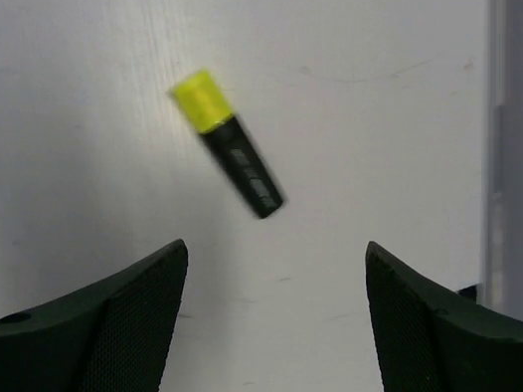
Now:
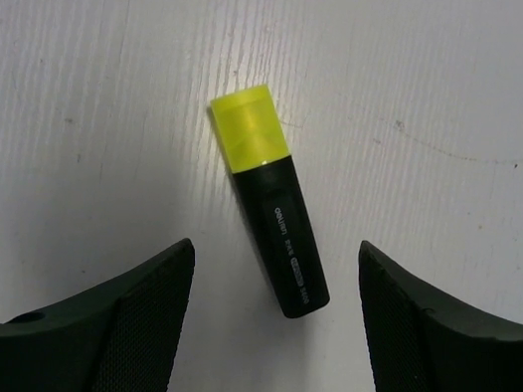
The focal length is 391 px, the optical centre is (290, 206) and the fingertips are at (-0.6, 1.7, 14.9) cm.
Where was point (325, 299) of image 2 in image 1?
[282, 200]
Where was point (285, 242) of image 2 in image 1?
[245, 170]
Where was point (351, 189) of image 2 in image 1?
[281, 123]
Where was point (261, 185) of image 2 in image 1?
[220, 137]
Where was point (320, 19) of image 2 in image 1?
[229, 7]
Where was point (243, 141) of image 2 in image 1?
[200, 111]
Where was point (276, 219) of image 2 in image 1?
[235, 156]
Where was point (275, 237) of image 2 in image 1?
[238, 169]
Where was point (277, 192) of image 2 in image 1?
[232, 138]
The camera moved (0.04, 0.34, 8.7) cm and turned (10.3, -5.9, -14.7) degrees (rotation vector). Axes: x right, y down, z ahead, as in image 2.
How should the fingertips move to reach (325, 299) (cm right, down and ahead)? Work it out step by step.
In image 1: (282, 200)
Lens distortion: small, but the shift is too small to rely on once the turn is undone
Estimated depth ~ 18.0 cm
Right of the camera = (x - centre x) * depth / focal length = (325 - 290) * 18.0 / 391 = 1.6 cm
Down from the camera = (y - centre y) * depth / focal length = (299 - 206) * 18.0 / 391 = 4.3 cm
Offset = (right, down, depth) - fingertips = (1.6, 4.3, 18.0) - (-0.6, 1.7, 14.9) = (2.2, 2.6, 3.1) cm
Is that point where the fingertips would close? no
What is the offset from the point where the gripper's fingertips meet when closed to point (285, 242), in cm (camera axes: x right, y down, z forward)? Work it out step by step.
In image 1: (245, 170)
Lens distortion: small
With the camera's turn undone = (245, 170) rotated by (-10.3, 5.9, 14.7) degrees = (287, 235)
Parallax in y = 235 - 242 = -7 px, too small to triangulate
Estimated depth ~ 16.9 cm
Right of the camera = (x - centre x) * depth / focal length = (285 - 290) * 16.9 / 391 = -0.2 cm
Down from the camera = (y - centre y) * depth / focal length = (242 - 206) * 16.9 / 391 = 1.6 cm
Offset = (right, down, depth) - fingertips = (-0.2, 1.6, 16.9) - (-0.6, 1.7, 14.9) = (0.4, -0.1, 2.0) cm
Is that point where the fingertips would close? maybe
